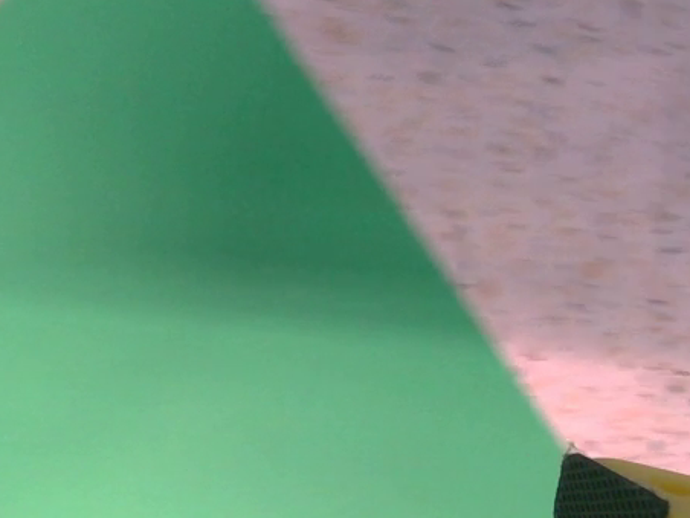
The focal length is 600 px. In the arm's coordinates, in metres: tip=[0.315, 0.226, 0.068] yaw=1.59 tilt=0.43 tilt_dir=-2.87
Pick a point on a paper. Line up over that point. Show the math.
Paper: pixel (156, 355)
Spot straight below the gripper: (297, 394)
Error right in the picture ≈ -0.037 m
Error up in the picture ≈ 0.010 m
Picture right, in the arm's axes = (cos(yaw), sin(yaw)) = (cos(1.59), sin(1.59)) = (-0.019, 1.000)
Picture up, in the arm's axes = (-sin(yaw), cos(yaw)) = (-1.000, -0.019)
Move = error right × picture right + error up × picture up = -0.037 × (-0.019, 1.000) + 0.010 × (-1.000, -0.019) = (-0.009, -0.037) m
New position = tip + move = (0.315, 0.226) + (-0.009, -0.037) = (0.306, 0.189) m
Length of the move = √((-0.009)² + (-0.037)²) = 0.038 m
Lined up before the move (within 0.02 m)? 0.038 ≥ 0.02, so no
